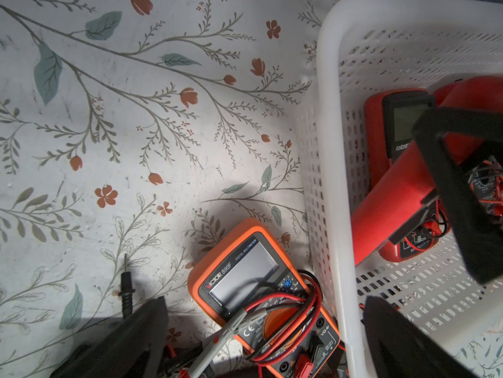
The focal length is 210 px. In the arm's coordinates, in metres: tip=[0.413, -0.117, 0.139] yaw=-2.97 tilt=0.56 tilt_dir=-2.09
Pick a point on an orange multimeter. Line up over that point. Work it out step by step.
Orange multimeter: pixel (254, 278)
Spot straight below the gripper: (224, 250)
Gap right in the image ≈ 0.026 m
Gap up in the image ≈ -0.027 m
Image right, in the arm's axes = (cos(yaw), sin(yaw)) = (cos(-2.97), sin(-2.97)) = (-0.985, -0.171)
Image up, in the arm's axes = (-sin(yaw), cos(yaw)) = (0.171, -0.985)
Move = gap right × image right + gap up × image up = 0.026 × (-0.985, -0.171) + (-0.027) × (0.171, -0.985) = (-0.030, 0.022) m
Goal = tip + move = (0.413, -0.117) + (-0.030, 0.022) = (0.383, -0.095) m
Distance to move = √((-0.030)² + 0.022²) = 0.037 m
Lined up already (within 0.02 m)? 0.037 ≥ 0.02, so no
